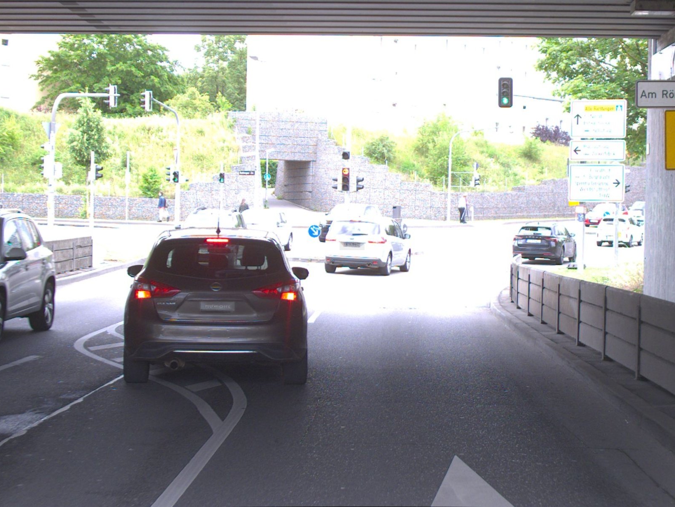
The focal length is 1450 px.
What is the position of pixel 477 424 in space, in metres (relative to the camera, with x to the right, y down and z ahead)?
(1.14, 1.37, 11.73)

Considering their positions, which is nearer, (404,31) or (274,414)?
(274,414)

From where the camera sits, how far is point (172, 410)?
39.8 feet

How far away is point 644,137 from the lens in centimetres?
4490

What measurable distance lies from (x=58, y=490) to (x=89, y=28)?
17902 mm

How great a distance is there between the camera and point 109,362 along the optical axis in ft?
53.6

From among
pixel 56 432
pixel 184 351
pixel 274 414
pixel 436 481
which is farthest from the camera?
pixel 184 351

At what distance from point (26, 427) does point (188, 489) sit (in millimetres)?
2808

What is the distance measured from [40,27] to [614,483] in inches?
731

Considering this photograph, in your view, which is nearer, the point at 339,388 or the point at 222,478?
the point at 222,478

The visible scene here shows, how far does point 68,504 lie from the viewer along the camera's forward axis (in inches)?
314

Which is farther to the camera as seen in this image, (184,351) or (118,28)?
(118,28)

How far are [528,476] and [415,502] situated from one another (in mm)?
1189

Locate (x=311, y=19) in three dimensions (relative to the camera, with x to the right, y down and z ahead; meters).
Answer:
(-0.42, -3.82, 23.76)

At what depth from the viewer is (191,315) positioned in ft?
42.6

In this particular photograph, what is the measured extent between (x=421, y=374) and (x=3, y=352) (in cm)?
497

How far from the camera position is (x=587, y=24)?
78.8 feet

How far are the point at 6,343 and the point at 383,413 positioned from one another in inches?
287

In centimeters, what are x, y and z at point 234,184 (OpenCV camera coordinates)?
(-553, -368, 7772)

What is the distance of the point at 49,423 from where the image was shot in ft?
36.8

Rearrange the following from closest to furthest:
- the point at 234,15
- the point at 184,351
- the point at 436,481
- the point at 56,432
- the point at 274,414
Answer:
the point at 436,481, the point at 56,432, the point at 274,414, the point at 184,351, the point at 234,15

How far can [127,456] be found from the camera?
32.0 feet

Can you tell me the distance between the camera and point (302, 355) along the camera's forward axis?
42.8ft
